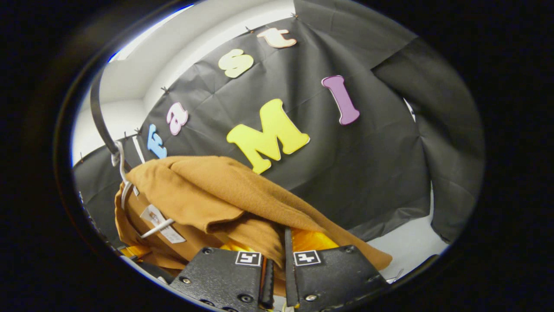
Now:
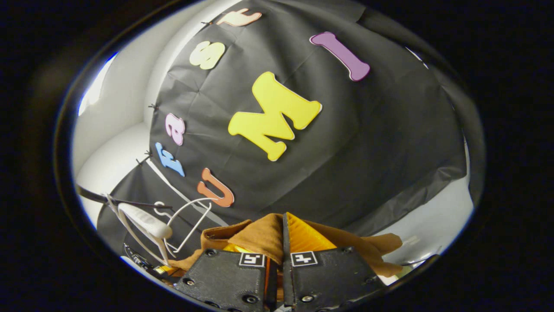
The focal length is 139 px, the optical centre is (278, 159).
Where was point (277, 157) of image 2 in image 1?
[260, 172]
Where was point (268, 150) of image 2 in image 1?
[255, 164]
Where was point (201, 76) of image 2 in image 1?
[221, 80]
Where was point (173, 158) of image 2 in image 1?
[161, 144]
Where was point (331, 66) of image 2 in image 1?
[329, 107]
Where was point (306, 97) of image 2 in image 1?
[300, 128]
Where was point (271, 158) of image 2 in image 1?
[255, 171]
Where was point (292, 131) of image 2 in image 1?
[280, 153]
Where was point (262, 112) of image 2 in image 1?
[261, 130]
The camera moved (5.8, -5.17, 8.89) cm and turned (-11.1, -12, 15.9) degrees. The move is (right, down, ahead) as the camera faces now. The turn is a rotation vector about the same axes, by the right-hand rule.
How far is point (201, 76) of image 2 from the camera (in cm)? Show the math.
In image 1: (221, 80)
Lens distortion: too large to triangulate
Depth by eye ≈ 51.9 cm
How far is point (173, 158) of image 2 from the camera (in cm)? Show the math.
In image 1: (161, 144)
Lens distortion: too large to triangulate
Depth by eye ≈ 78.0 cm
